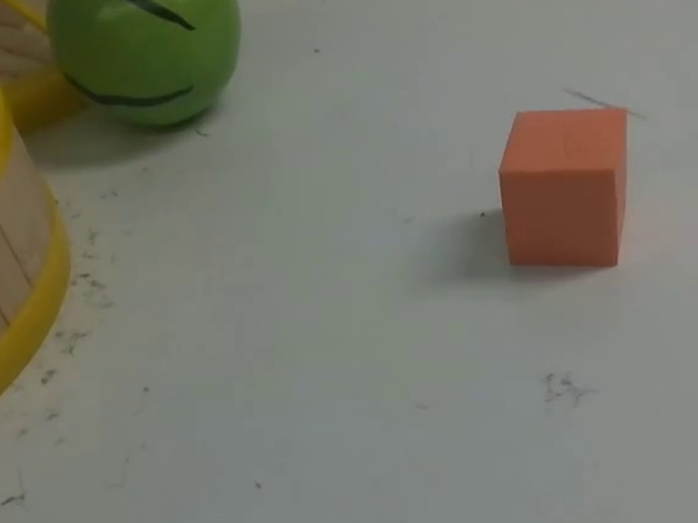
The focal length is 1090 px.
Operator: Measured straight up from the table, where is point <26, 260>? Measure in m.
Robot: 0.025
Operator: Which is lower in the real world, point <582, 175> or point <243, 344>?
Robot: point <243, 344>
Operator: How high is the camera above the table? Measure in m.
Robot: 0.218
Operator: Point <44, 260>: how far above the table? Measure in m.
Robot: 0.018
